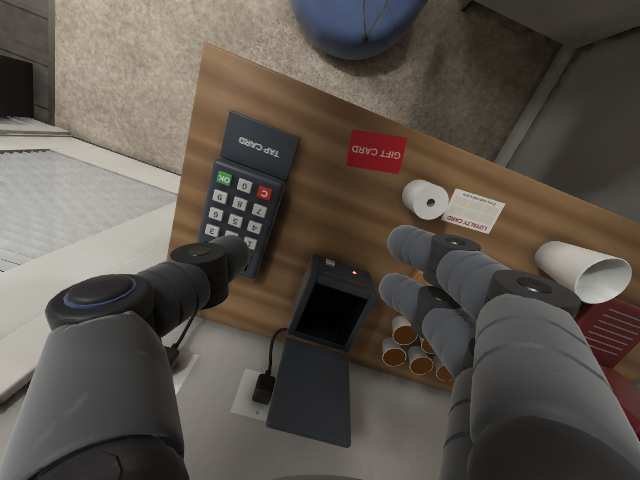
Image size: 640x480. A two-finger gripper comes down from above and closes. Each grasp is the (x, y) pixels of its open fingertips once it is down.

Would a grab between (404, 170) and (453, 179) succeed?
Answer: No

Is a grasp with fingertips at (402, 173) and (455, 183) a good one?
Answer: No

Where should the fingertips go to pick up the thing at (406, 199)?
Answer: [[408, 218], [436, 177]]

